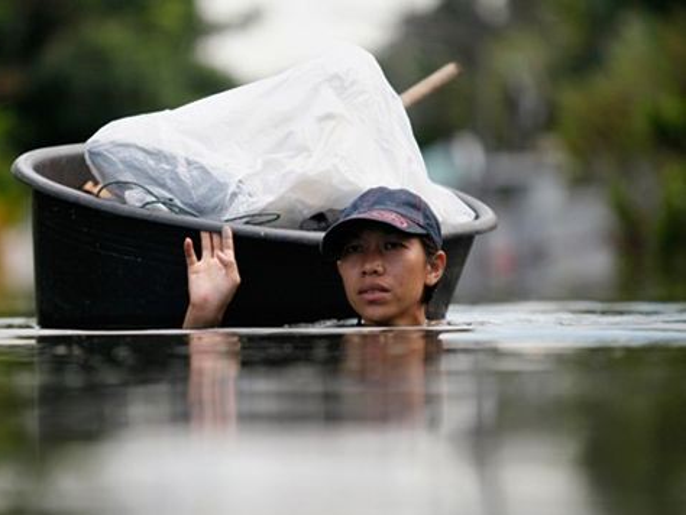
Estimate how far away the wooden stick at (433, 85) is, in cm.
1316.0
